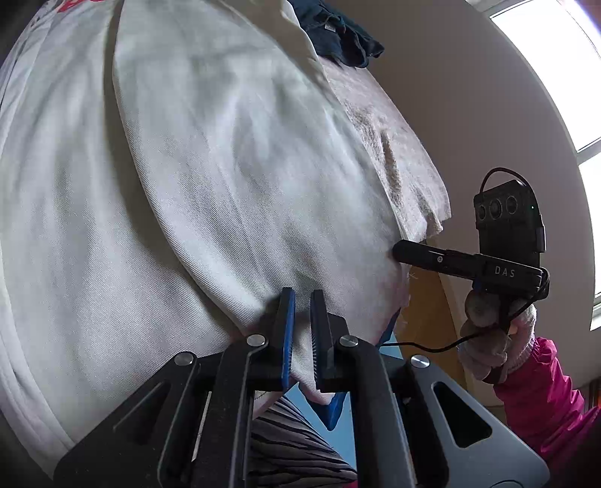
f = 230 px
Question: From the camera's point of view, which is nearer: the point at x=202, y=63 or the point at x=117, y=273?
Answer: The point at x=117, y=273.

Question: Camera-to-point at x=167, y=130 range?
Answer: Roughly 10.3 cm.

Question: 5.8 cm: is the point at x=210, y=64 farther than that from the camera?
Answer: Yes.

